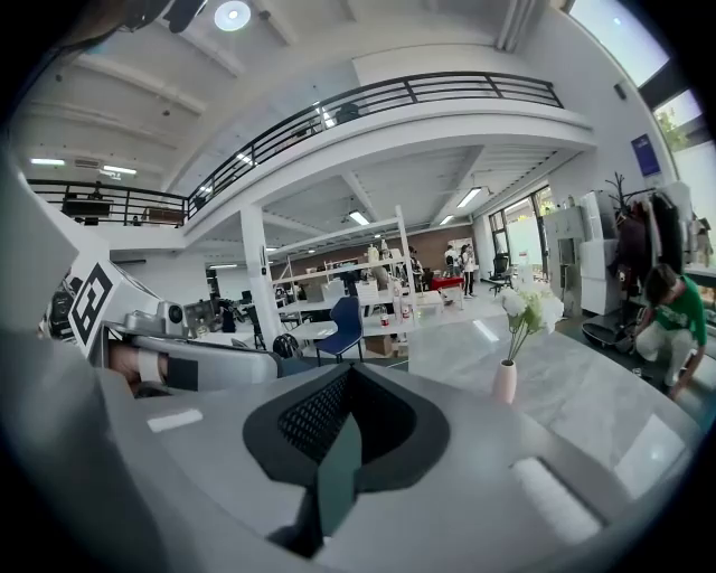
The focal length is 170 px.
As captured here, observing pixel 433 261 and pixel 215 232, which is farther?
pixel 433 261

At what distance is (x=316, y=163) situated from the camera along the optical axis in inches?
69.38

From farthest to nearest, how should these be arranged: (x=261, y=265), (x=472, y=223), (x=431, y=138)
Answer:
(x=472, y=223) > (x=261, y=265) > (x=431, y=138)

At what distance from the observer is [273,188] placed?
6.452 feet

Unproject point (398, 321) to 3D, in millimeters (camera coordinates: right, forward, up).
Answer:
(503, 1896, -445)

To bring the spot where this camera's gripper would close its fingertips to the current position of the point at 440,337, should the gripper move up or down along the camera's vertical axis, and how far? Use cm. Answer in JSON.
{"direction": "down", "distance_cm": 20.6}

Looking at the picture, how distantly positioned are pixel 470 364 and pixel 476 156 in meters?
2.819

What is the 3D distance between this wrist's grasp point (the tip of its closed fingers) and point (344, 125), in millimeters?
2316

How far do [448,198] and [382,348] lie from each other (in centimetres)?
384.1

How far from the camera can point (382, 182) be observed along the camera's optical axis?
2.853 meters

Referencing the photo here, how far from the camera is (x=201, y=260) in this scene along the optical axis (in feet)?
13.839

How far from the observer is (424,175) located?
2.702 m

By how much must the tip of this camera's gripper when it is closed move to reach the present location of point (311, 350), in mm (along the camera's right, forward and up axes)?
(-726, 2591, -1087)

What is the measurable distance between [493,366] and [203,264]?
21.409 ft

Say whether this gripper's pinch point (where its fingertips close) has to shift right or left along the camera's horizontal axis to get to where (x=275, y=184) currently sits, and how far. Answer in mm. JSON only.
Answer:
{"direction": "left", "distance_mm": 1045}

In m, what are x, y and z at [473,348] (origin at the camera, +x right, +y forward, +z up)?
(0.470, 0.569, -0.260)

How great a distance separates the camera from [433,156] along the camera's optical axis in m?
2.113

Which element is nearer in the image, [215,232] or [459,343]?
[459,343]

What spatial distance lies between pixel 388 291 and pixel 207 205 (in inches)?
134.85

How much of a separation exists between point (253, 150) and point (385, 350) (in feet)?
12.364

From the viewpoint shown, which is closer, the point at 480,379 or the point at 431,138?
the point at 480,379

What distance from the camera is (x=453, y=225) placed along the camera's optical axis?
459.9 centimetres

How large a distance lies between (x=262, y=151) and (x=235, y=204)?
106.0cm

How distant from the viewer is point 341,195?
308.4 cm

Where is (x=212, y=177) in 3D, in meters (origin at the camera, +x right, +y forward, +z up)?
(-3.034, 2.605, 2.245)

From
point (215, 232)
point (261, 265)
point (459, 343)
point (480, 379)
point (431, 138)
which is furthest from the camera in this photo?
point (215, 232)

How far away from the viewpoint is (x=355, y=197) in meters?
3.302
